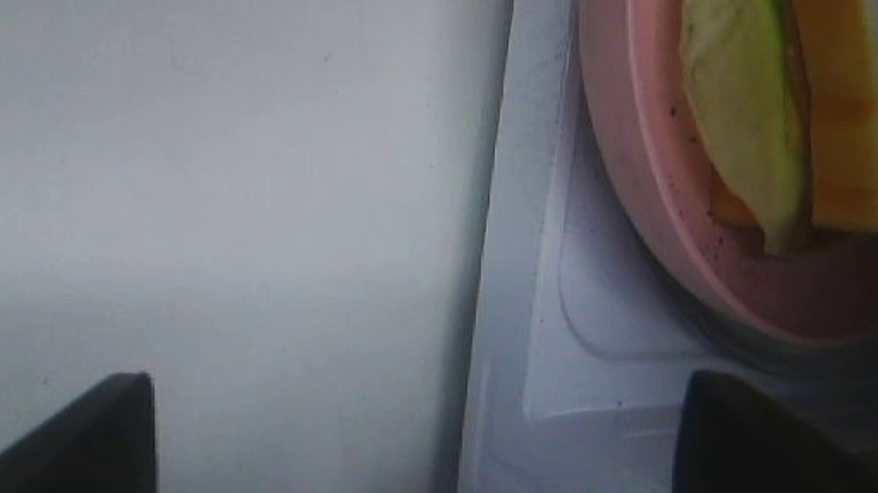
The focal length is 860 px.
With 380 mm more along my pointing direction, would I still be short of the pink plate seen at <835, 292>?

no

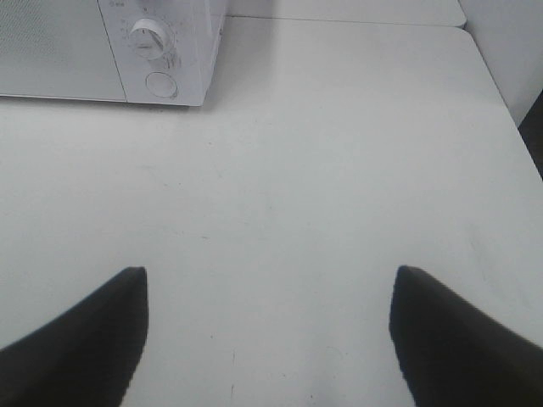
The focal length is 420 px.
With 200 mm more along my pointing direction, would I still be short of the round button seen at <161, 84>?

yes

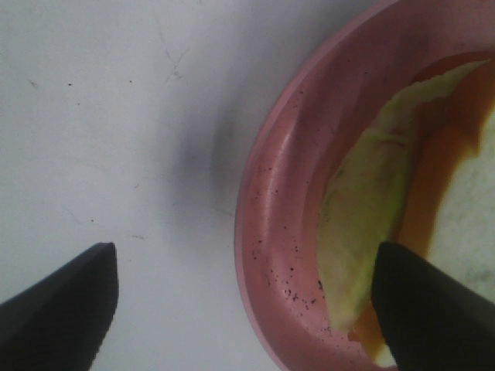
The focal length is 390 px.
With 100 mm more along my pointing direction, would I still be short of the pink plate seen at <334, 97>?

no

